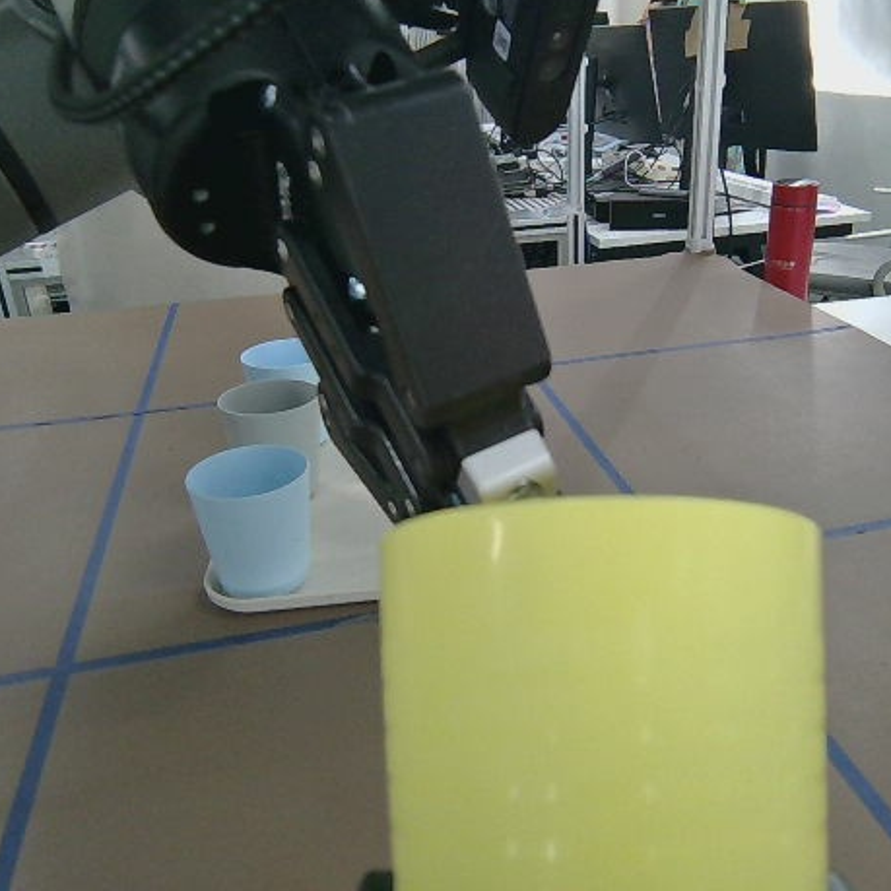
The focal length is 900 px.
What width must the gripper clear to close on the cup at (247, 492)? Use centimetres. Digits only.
6.8

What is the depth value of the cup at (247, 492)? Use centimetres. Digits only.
60.9

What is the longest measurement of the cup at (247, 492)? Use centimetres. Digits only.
10.0

